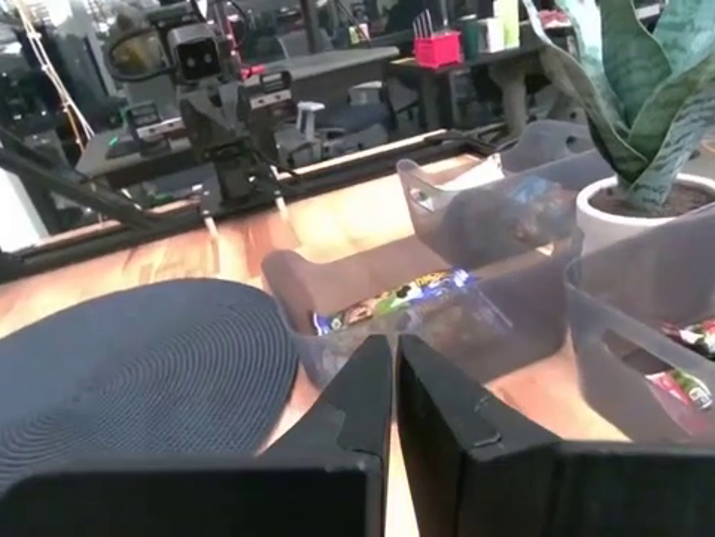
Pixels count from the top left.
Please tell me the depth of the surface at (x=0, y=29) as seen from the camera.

I'd say 2.948 meters.

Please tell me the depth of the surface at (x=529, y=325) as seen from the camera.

I'd say 0.312 meters.

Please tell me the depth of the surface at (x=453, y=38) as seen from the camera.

I'd say 2.220 meters.

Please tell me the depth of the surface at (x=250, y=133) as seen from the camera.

I'd say 0.550 meters.

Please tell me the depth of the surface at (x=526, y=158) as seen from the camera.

I'd say 0.572 meters.

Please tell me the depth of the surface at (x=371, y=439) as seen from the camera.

I'd say 0.061 meters.

